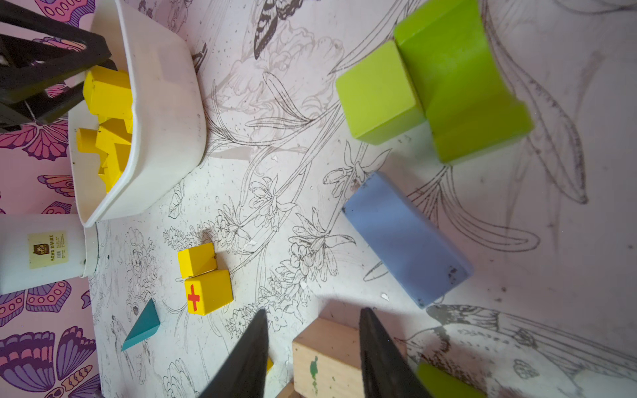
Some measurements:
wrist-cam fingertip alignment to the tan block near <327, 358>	Right by 0.007 meters, down by 0.040 meters.
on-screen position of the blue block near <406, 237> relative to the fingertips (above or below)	Above.
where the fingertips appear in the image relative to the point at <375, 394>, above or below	Above.
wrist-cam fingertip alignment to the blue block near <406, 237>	Right by 0.045 meters, up by 0.022 meters.
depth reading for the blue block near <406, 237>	0.108 meters.
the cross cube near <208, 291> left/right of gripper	Left.
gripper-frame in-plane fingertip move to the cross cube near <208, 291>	Left by 0.093 meters, down by 0.072 meters.
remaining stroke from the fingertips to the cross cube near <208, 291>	0.079 meters.
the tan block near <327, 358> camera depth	0.121 meters.
